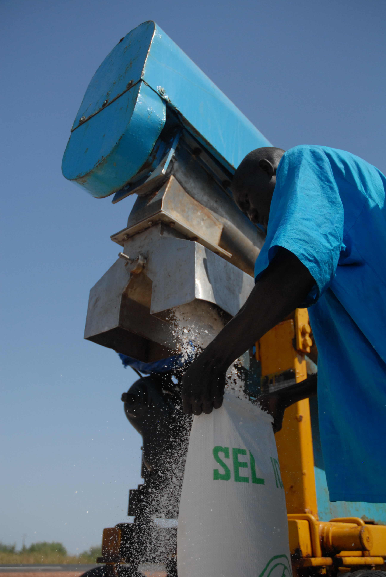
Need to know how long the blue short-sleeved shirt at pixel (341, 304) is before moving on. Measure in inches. I'd say 34.6 inches.
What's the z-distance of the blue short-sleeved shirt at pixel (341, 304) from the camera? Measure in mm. 1412 millimeters, roughly.
